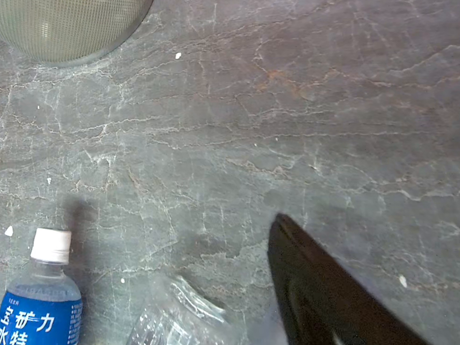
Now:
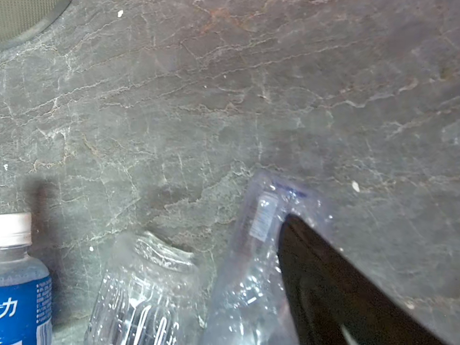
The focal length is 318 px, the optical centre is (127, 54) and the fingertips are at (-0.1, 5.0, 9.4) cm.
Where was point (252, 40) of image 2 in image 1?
[308, 109]
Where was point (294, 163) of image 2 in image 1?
[339, 242]
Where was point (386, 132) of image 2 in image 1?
[441, 232]
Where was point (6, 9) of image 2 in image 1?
[73, 35]
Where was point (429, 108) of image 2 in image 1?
out of view
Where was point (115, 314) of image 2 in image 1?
out of view
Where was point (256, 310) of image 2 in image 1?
out of view
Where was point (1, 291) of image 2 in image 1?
[39, 305]
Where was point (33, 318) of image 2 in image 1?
[65, 338]
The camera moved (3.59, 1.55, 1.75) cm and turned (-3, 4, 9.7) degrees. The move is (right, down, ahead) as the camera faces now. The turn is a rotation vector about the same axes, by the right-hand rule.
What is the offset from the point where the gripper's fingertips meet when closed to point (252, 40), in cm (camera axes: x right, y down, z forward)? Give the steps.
In image 1: (308, 109)
Lens distortion: small
Without the rotation = (308, 109) rotated by (3, -4, -9.7) degrees = (284, 62)
Parallax in x = 284 - 252 = 32 px
Pixels from centre = 284 - 127 = 157 px
Depth = (focal length * move right - pixels from centre * move ahead) / parallax = (318 * 3.59 - 157 * 1.75) / 32 = (1141.62 - 274.75) / 32 = 866.87 / 32 = 27.1 cm
Right of the camera = (x - centre x) * depth / focal length = (252 - 127) * 27.1 / 318 = 10.7 cm
Down from the camera = (y - centre y) * depth / focal length = (40 - 54) * 27.1 / 318 = -1.2 cm
From the fingertips = (right, down, depth) - fingertips = (10.7, -1.2, 27.1) - (-0.1, 5.0, 9.4) = (10.8, -6.2, 17.7) cm
If I closed now, would that point be between the fingertips? no
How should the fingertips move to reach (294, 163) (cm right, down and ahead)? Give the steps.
In image 1: (339, 242)
Lens distortion: small
Without the rotation = (339, 242) rotated by (3, -4, -9.7) degrees = (328, 179)
Parallax in x = 328 - 294 = 34 px
Pixels from centre = 328 - 127 = 201 px
Depth = (focal length * move right - pixels from centre * move ahead) / parallax = (318 * 3.59 - 201 * 1.75) / 34 = (1141.62 - 351.75) / 34 = 789.87 / 34 = 23.2 cm
Right of the camera ≈ 12.2 cm
Down from the camera ≈ 7.4 cm
From the fingertips = (right, down, depth) - fingertips = (12.2, 7.4, 23.2) - (-0.1, 5.0, 9.4) = (12.3, 2.4, 13.8) cm
If I closed now, would that point be between the fingertips? no
